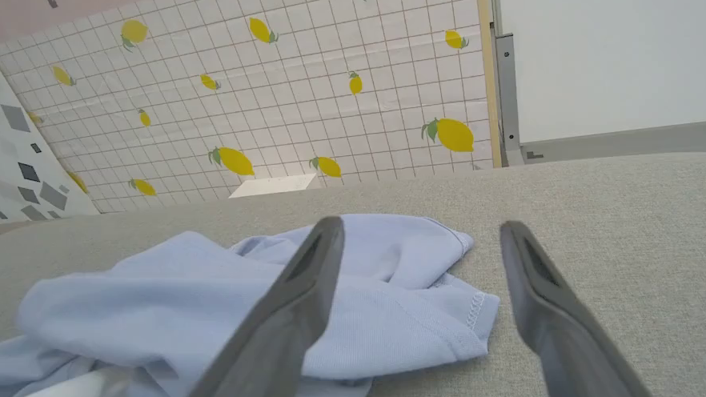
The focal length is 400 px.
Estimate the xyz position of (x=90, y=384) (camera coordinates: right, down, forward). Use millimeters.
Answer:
(-142, 102, 232)

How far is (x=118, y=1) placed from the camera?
3.091 feet

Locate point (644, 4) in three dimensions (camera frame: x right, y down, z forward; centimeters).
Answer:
(66.6, -44.7, 80.4)

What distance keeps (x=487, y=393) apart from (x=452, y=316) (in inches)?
1.75

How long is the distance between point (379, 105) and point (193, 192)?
2.070 ft

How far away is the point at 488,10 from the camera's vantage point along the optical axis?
2.447 feet

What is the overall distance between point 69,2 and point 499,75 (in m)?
1.03

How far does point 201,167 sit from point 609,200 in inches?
41.86

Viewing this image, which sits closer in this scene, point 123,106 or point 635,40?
point 635,40

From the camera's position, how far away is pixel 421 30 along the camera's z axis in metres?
0.80

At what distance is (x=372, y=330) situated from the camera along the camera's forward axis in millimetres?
215

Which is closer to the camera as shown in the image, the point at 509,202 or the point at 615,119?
the point at 509,202

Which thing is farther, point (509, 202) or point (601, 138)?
point (601, 138)

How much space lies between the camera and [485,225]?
33.2 centimetres

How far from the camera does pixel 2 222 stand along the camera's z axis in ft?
5.05

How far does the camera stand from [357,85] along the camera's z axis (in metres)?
0.90

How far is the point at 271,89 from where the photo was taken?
96.8 cm

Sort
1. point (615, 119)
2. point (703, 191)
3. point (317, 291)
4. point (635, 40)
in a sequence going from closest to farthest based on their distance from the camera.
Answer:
point (317, 291) → point (703, 191) → point (635, 40) → point (615, 119)

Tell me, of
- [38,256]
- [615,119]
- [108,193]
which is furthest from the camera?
[108,193]

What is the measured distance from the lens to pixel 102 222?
0.57 meters

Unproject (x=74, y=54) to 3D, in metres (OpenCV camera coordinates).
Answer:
(-0.689, -0.361, 1.057)

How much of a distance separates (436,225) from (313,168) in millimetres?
780

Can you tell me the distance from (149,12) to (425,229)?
92.5cm
